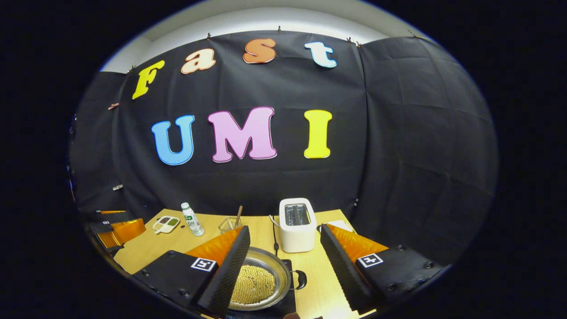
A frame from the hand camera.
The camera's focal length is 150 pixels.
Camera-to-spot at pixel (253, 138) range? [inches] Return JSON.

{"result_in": 31.4}

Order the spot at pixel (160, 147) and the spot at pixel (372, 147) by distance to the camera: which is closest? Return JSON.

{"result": "spot at pixel (160, 147)"}

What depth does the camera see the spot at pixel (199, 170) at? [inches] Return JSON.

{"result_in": 30.5}

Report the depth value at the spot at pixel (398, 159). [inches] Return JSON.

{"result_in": 27.1}

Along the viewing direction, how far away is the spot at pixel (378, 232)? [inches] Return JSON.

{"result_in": 29.3}

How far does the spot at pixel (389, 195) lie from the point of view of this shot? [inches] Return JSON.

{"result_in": 28.8}

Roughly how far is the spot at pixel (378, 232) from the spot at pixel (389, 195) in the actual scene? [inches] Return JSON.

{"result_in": 12.6}

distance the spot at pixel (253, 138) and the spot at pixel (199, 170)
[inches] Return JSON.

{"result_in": 15.5}

